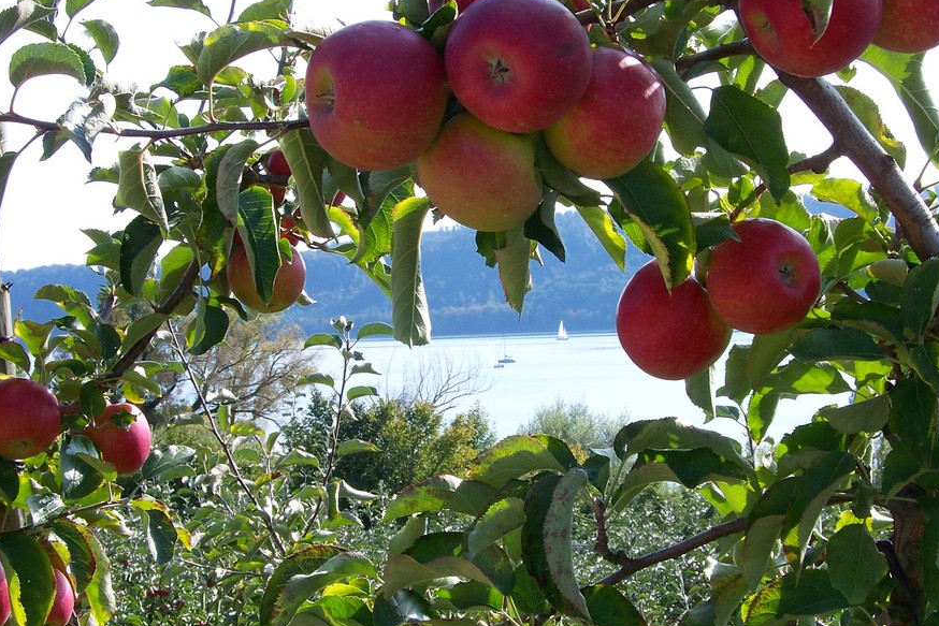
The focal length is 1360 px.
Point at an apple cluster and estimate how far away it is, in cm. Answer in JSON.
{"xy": [720, 302], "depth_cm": 78.3}
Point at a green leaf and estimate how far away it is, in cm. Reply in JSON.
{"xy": [409, 273], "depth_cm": 79.8}
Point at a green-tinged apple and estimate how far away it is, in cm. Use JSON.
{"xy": [375, 95], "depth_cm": 64.0}
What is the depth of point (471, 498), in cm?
76.3
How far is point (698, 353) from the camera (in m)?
0.815
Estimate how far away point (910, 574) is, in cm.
82.9
